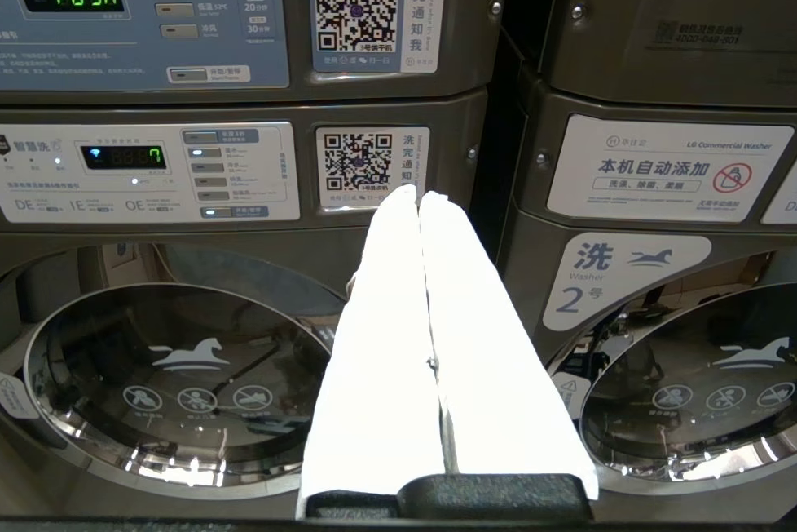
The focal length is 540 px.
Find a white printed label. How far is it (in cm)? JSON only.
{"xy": [641, 170], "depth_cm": 49.3}
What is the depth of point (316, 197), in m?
0.511
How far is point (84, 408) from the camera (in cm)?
75.6
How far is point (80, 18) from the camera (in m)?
0.391
